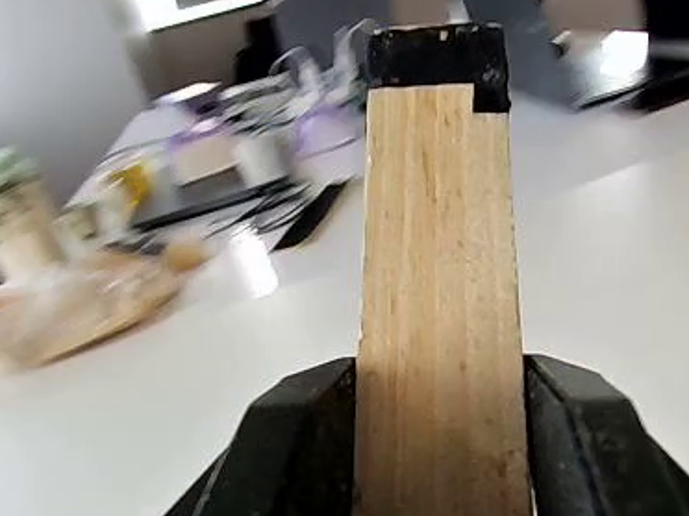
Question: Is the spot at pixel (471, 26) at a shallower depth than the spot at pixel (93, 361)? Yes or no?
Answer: Yes.

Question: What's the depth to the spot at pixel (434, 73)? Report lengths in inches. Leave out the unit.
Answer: 4.7

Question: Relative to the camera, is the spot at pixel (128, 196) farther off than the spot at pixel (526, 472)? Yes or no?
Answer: Yes.

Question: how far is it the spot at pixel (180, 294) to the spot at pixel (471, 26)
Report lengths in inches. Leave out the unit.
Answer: 22.1

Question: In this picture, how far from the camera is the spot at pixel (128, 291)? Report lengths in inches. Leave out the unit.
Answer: 23.6

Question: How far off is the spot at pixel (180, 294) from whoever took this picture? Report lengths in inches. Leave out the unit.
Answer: 25.2

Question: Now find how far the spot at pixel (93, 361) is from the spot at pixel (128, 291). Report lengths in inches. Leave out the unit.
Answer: 3.2

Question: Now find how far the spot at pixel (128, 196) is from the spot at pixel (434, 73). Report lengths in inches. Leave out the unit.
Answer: 34.7

